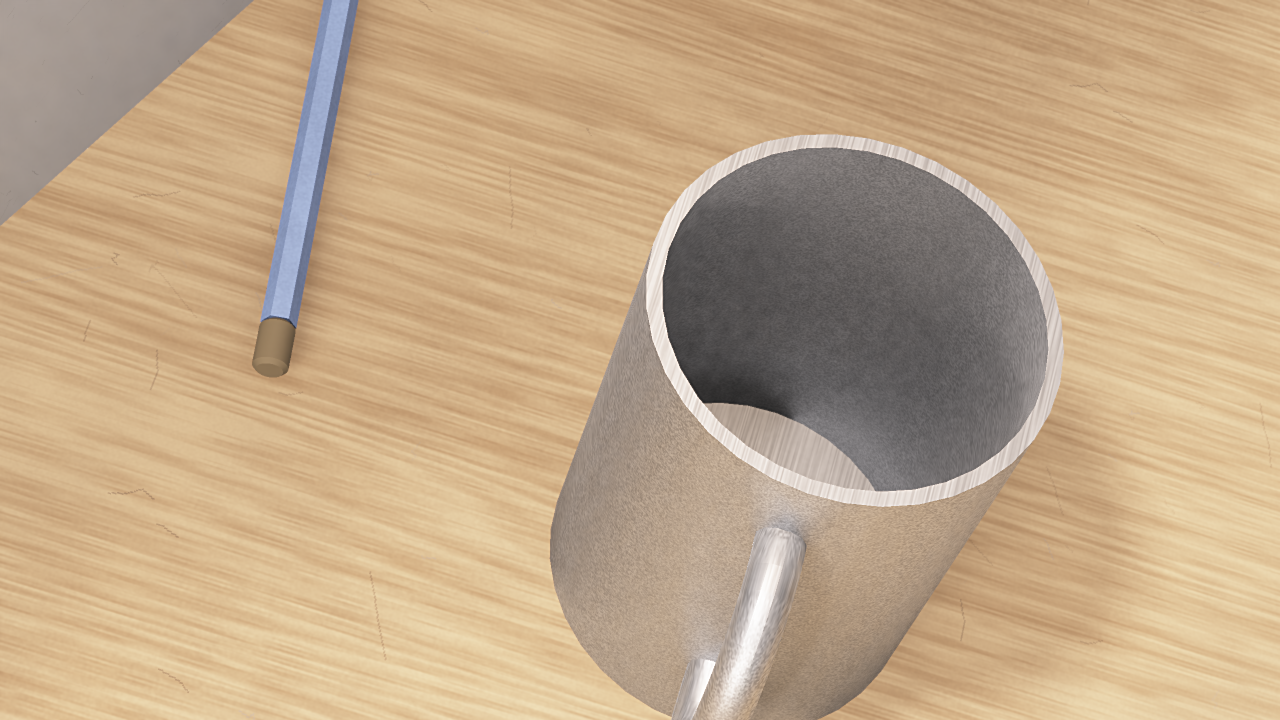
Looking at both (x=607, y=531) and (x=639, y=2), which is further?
(x=639, y=2)

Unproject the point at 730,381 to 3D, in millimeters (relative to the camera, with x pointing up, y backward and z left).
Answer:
(-5, -630, -20)

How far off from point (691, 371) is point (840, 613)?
0.281ft

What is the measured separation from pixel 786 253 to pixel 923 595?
7.4cm

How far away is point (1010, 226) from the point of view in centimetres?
55.0

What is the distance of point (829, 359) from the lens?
61.5 cm

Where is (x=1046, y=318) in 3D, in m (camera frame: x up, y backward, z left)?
(0.008, -0.541, -0.076)

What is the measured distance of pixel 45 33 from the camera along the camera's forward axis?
1.922 feet

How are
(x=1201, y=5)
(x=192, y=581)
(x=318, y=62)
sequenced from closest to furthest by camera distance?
(x=192, y=581) → (x=318, y=62) → (x=1201, y=5)

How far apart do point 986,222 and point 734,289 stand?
0.063 metres

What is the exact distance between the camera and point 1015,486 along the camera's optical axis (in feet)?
2.122

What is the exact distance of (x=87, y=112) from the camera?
630 mm

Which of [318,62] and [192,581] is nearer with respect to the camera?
[192,581]

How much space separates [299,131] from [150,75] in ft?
0.116

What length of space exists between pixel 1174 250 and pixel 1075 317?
34 millimetres

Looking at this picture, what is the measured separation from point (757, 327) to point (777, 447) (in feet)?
0.121

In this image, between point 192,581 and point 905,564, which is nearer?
point 905,564

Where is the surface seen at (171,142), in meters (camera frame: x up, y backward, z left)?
(0.049, -0.648, 0.105)

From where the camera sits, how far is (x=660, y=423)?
529 millimetres

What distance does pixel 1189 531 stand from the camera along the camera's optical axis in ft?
2.132

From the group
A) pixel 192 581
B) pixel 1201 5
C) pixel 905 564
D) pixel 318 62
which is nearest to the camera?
pixel 905 564

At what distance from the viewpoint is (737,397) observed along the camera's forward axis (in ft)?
2.085

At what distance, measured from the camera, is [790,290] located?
0.596m
